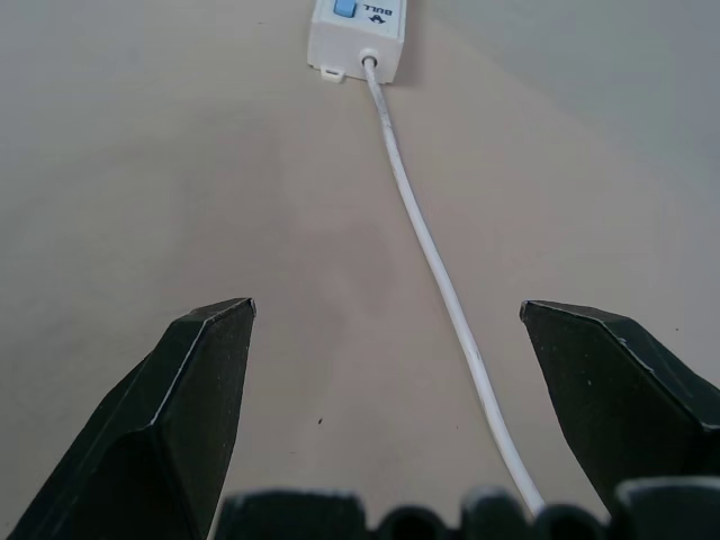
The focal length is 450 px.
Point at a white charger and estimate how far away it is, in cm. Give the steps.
Pixel: (351, 30)
Edge pixels: (310, 39), (403, 41)
Apparent size = √((403 − 310)² + (41 − 39)²) = 93 px
Actual size ≈ 6.0 cm
Distance from the camera = focal length × actual size ÷ apparent size = 450 × 6.0 ÷ 93 = 29.0 cm
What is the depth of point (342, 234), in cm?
24.0
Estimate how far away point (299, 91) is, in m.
0.29
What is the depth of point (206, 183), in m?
0.24
